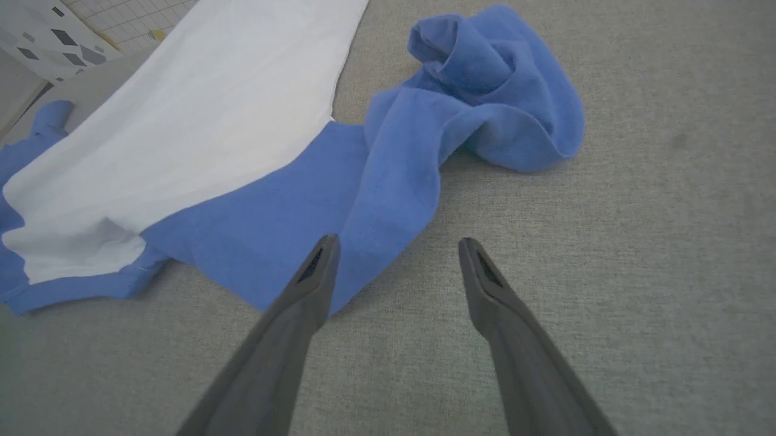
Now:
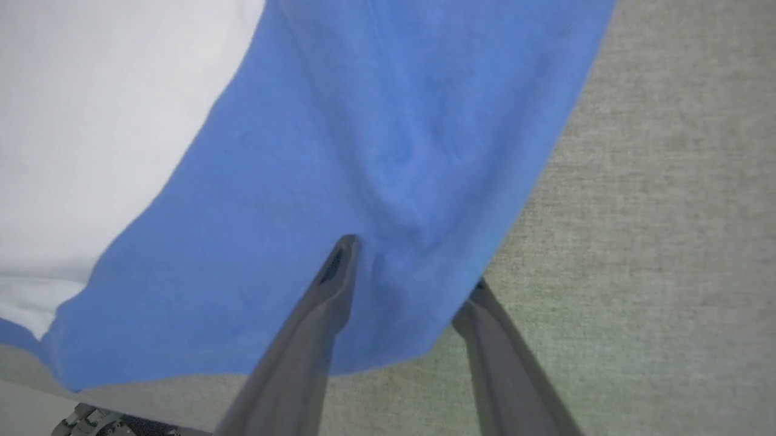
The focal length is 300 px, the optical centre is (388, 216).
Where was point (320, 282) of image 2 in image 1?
on the gripper
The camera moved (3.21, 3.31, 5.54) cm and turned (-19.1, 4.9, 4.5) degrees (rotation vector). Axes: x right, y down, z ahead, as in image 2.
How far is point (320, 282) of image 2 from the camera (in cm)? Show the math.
Match in image 1: it moves with the camera, so can't triangulate
Estimated depth: about 8.5 cm
